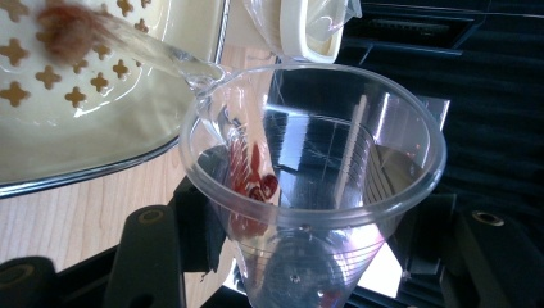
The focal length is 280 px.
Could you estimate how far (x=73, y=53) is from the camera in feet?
0.328

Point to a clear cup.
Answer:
(312, 186)

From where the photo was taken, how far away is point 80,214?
0.763 ft

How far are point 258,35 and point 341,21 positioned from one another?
14.8 cm

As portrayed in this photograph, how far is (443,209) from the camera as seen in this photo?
0.070 m

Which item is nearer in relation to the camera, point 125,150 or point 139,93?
point 125,150

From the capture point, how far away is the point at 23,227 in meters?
0.194

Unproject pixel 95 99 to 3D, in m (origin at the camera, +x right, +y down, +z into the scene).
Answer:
(-0.072, -0.022, 0.113)

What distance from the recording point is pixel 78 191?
0.745 ft

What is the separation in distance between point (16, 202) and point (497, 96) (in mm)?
1966

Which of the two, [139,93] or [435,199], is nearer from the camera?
[435,199]

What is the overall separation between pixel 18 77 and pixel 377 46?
5.448ft

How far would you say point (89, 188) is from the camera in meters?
0.235

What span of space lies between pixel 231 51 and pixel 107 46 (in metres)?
0.299

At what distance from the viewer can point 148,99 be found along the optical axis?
12.9cm

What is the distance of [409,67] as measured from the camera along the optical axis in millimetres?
1735

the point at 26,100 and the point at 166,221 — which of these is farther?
the point at 26,100

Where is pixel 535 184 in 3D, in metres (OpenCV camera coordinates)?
(1.400, 0.162, 1.470)
